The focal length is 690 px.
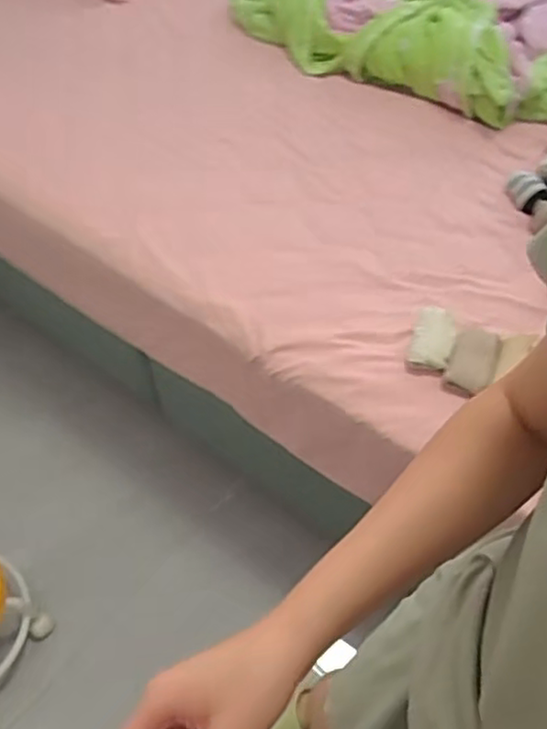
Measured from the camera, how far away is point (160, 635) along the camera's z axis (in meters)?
1.409

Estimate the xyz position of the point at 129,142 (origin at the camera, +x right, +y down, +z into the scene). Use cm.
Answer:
(-27.9, -43.2, 137.6)

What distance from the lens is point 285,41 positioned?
5.138ft

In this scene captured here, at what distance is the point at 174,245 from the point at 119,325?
0.910 feet

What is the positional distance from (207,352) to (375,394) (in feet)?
1.068

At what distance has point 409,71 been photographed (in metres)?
1.383

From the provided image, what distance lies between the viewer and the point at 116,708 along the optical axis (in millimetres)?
1360

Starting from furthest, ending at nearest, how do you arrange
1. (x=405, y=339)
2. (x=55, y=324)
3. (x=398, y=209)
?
(x=55, y=324) → (x=398, y=209) → (x=405, y=339)

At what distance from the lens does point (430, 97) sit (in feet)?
4.605

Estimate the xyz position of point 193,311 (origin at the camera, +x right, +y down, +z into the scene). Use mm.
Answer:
(-125, -83, 1092)

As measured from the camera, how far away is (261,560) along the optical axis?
1479mm

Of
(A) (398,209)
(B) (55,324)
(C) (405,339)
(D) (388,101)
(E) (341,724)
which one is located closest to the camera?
(E) (341,724)

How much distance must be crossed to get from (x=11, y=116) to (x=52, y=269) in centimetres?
39.4

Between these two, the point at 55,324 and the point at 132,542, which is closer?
the point at 132,542

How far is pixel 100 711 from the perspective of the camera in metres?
1.345

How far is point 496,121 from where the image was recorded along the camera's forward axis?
1.365 meters

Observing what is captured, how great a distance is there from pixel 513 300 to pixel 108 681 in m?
1.055

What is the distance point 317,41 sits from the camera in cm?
143.8

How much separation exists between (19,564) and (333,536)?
2.093 ft

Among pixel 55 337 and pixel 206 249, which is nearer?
pixel 206 249

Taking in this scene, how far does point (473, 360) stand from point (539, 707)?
2.303ft

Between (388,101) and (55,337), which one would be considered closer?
(388,101)

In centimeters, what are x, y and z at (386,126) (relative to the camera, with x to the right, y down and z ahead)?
(22.6, -47.4, 137.9)
